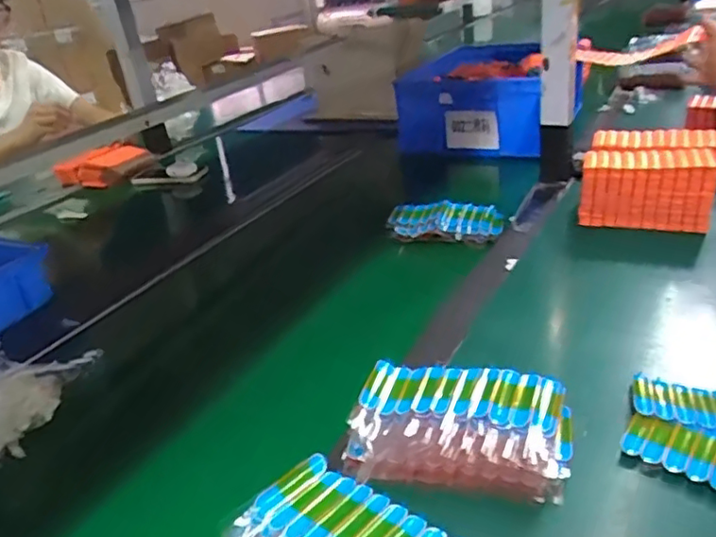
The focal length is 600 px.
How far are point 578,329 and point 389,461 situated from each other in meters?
0.405

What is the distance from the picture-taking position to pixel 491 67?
1.246m

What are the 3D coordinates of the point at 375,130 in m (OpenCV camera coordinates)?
(0.041, -0.321, 1.389)

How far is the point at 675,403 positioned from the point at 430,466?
0.726 feet

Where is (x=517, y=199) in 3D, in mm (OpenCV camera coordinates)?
(314, -137, 1173)

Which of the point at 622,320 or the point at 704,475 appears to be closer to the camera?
the point at 704,475

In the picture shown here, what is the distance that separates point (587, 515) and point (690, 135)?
0.593 meters

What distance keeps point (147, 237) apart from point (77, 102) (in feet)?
1.500

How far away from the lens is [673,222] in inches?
30.87

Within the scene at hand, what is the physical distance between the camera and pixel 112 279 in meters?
1.519

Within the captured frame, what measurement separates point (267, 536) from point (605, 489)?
25.0cm

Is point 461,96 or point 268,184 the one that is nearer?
point 461,96

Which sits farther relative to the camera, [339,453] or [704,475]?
[339,453]

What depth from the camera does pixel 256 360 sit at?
83.2 centimetres

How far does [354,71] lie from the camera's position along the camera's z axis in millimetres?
1493

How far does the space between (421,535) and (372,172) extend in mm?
997

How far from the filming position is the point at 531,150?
1108 mm

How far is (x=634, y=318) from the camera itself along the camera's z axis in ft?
2.436

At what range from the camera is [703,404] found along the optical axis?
504 mm

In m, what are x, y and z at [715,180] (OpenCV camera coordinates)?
(0.451, -0.111, 0.752)

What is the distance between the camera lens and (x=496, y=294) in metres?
0.774

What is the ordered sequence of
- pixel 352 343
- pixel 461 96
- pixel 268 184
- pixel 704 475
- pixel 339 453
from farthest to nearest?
pixel 268 184, pixel 461 96, pixel 352 343, pixel 339 453, pixel 704 475

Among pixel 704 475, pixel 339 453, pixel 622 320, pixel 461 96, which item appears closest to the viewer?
pixel 704 475
